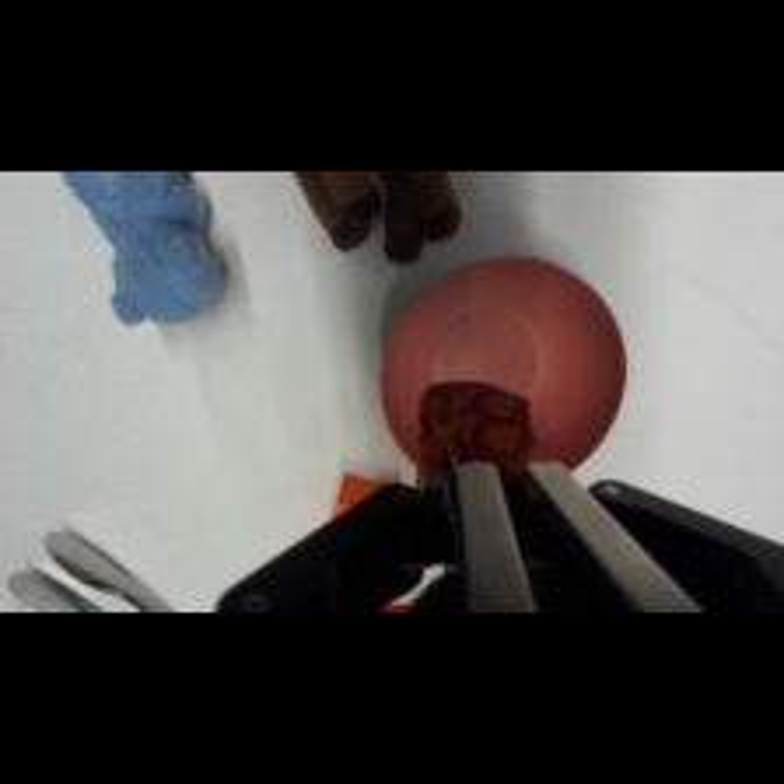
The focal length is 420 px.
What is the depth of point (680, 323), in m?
0.352
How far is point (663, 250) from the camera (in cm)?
33.7
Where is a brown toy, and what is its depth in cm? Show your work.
Location: (418, 204)
Edge pixels: (320, 217), (460, 217)
Span in the image = 460 − 320 = 140 px
Actual span ≈ 10.0 cm
Depth = focal length × actual span ÷ span in the image = 420 × 10.0 ÷ 140 = 30.0 cm
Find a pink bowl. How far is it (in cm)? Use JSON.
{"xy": [533, 330], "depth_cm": 34.5}
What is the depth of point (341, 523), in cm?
9.9
